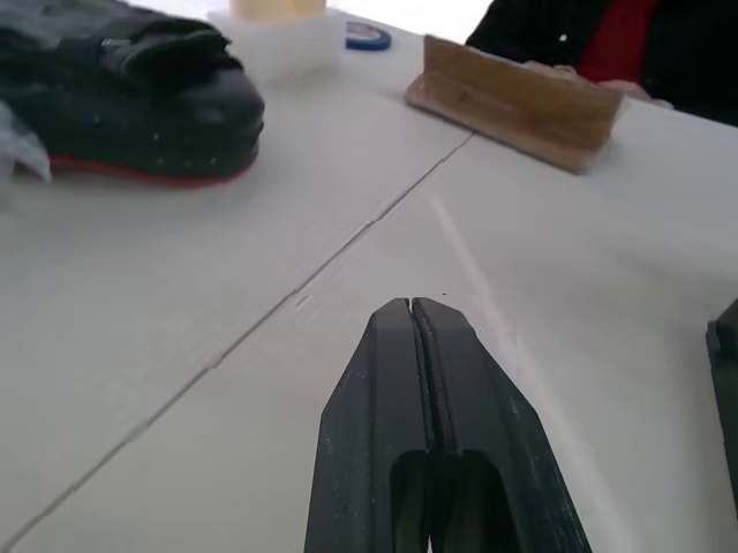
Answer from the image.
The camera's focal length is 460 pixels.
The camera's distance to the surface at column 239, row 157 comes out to 30.9 cm.
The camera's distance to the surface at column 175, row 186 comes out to 30.7 cm.
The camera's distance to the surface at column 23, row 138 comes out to 24.9 cm.
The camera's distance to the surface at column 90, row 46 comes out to 25.5 cm.
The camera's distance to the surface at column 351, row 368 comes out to 7.3 cm.
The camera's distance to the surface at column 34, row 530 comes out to 14.7 cm.
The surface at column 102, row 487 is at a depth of 16.0 cm.
